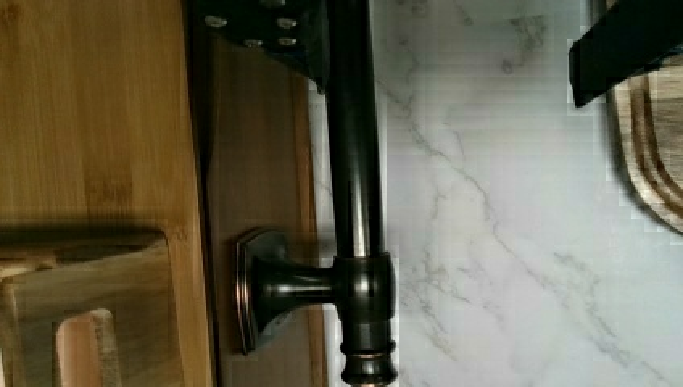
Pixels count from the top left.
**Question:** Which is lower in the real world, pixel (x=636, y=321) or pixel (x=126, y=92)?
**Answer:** Pixel (x=636, y=321).

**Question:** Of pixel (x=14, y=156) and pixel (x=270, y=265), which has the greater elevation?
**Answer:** Pixel (x=14, y=156).

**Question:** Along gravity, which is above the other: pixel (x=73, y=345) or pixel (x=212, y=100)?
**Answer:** Pixel (x=73, y=345).

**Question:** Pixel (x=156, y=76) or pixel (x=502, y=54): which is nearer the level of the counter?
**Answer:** Pixel (x=502, y=54).

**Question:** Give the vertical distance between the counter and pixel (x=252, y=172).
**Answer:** 7.5 centimeters.

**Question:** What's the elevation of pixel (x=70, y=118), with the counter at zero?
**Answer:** 12.4 centimeters.

